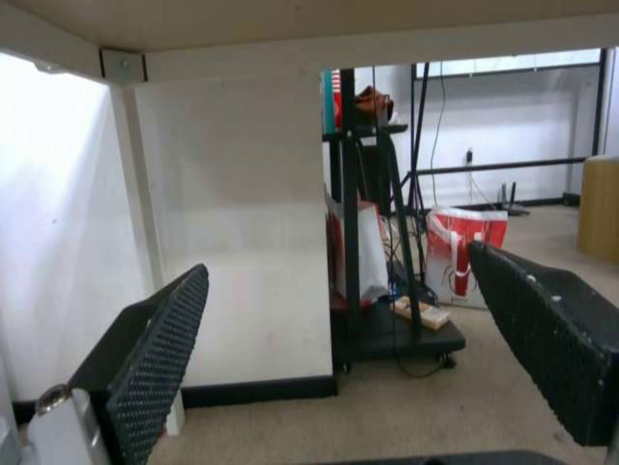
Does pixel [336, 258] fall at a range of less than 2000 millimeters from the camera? Yes
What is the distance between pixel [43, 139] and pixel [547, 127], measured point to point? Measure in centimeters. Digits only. 361.1
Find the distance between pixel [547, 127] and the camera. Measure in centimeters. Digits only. 289.9
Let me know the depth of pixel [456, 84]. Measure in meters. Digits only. 2.812
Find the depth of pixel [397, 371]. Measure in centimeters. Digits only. 99.4
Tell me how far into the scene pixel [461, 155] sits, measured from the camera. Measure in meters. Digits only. 2.927
